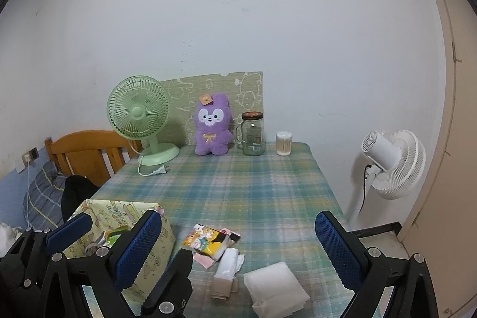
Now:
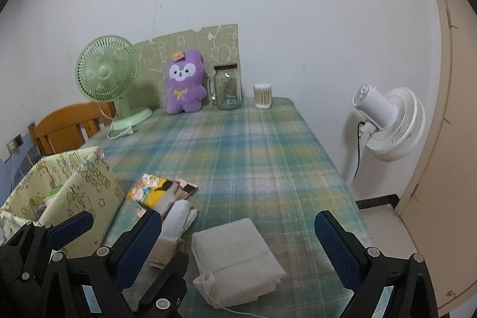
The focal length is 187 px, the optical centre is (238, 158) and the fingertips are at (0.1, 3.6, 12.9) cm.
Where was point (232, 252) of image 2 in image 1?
[275, 285]
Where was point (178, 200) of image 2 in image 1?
[229, 248]
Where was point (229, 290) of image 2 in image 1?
[275, 309]
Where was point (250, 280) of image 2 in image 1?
[288, 303]
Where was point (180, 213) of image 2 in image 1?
[232, 258]
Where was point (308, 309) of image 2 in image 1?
out of view
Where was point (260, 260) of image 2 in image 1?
[293, 290]
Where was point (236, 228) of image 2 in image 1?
[276, 269]
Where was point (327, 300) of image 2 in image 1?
[335, 314]
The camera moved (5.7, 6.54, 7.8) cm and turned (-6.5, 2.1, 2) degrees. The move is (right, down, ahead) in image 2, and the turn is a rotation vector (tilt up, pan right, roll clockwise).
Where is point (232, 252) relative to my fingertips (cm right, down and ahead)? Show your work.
In image 1: (275, 285)
Lens distortion: too large to triangulate
Depth ≈ 16.0 cm
Right of the camera ≈ -0.5 cm
Down from the camera ≈ 8.9 cm
Offset = (right, down, depth) - fingertips = (-0.5, 8.9, 16.0) - (0.1, 3.6, 12.9) = (-0.6, 5.3, 3.1) cm
Between the fingers? no
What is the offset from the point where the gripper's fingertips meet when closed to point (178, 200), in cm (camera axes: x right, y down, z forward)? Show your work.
In image 1: (229, 248)
Lens distortion: too large to triangulate
Depth ≈ 23.0 cm
Right of the camera ≈ -7.7 cm
Down from the camera ≈ 5.4 cm
Offset = (right, down, depth) - fingertips = (-7.7, 5.4, 23.0) - (0.1, 3.6, 12.9) = (-7.8, 1.8, 10.1) cm
Between the fingers? no
